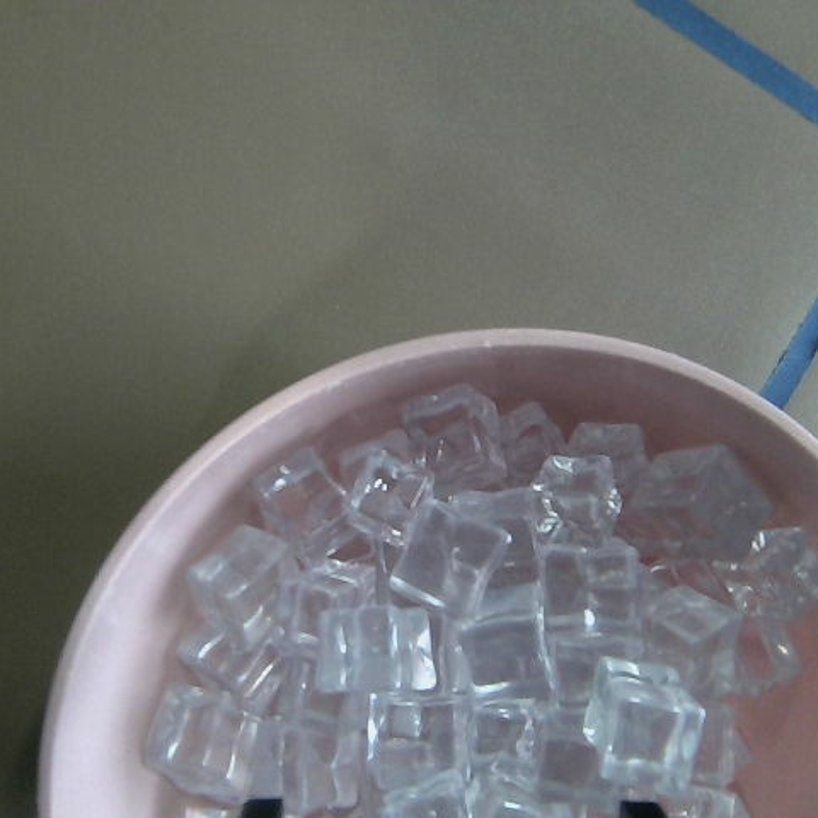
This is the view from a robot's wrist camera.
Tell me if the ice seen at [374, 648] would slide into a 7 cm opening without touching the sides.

yes

